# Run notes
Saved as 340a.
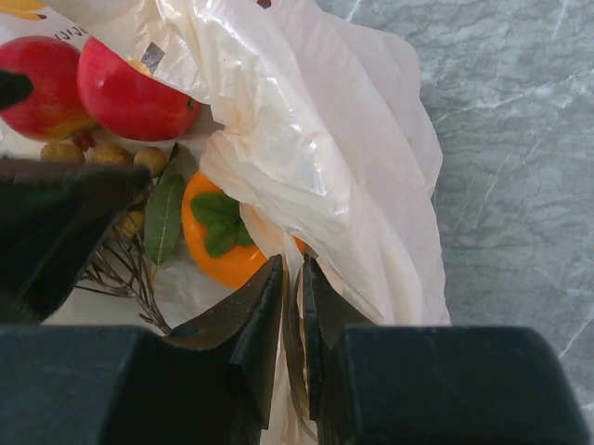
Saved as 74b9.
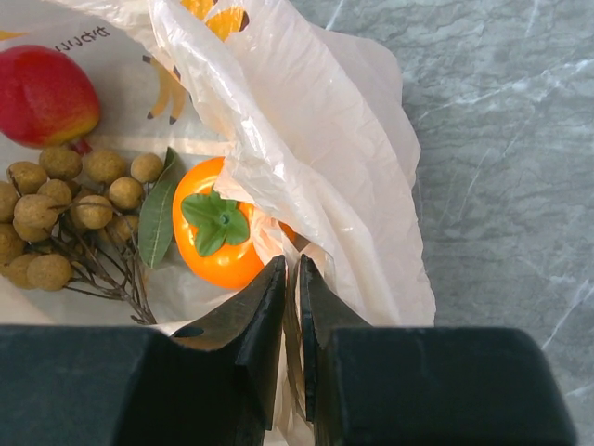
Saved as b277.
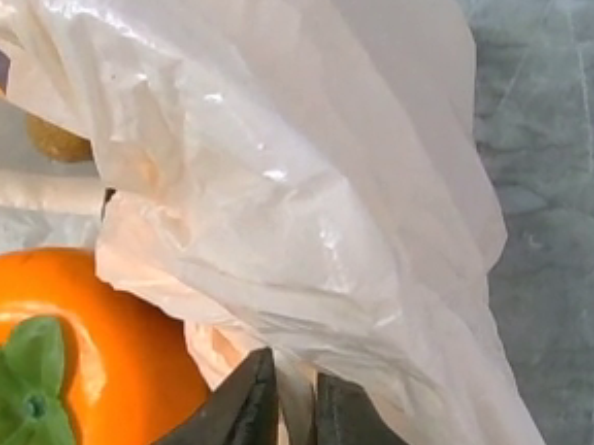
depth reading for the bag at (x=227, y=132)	13.5 cm
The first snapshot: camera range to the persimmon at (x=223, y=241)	21.3 cm
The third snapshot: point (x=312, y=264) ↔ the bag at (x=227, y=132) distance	2.6 cm
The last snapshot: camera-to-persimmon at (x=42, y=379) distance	20.2 cm
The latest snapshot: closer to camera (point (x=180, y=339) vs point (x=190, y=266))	point (x=190, y=266)
